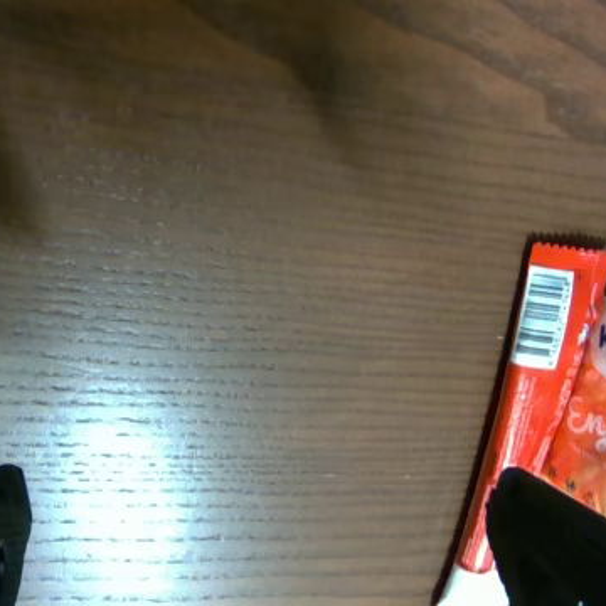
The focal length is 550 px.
estimated depth of the packet seen at [571, 270] (centimeters): 17.5
side offset the packet seen at [571, 270] (centimeters): 10.2 right
the packet seen at [571, 270] vertical misalignment, end effector frame (centimeters): 0.5 up
